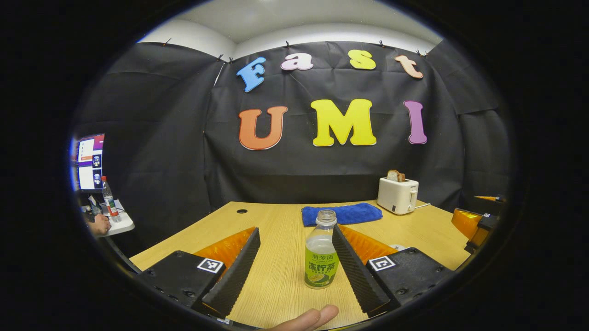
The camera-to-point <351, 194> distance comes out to 68.9cm.
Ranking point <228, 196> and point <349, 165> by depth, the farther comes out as point <228, 196>.
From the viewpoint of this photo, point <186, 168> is 63.8cm away.
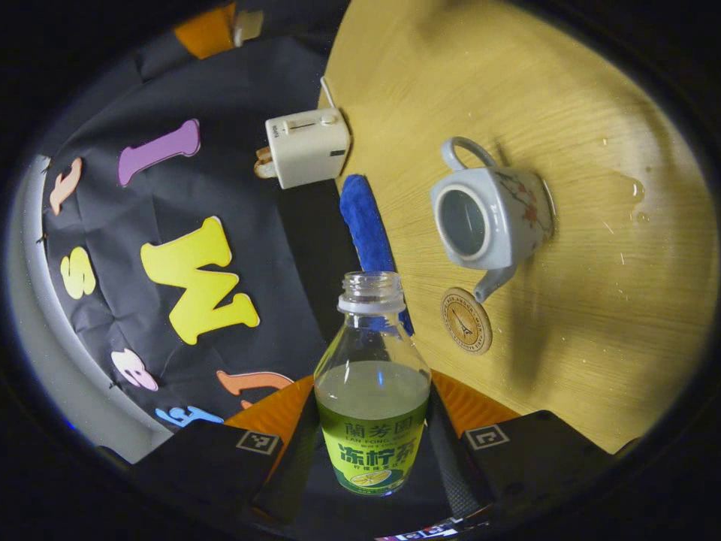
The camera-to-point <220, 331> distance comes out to 53.7cm.
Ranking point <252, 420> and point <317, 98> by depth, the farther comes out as point <317, 98>.
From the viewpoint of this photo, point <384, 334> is 10.2cm away.
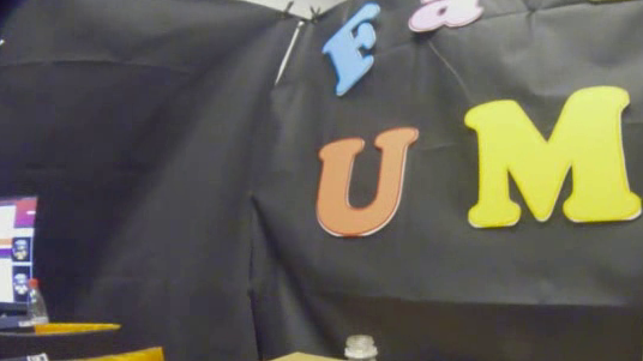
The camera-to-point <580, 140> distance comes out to 66.8cm.
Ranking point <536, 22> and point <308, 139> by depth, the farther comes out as point <308, 139>.
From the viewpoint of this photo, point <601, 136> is 63.6cm away.
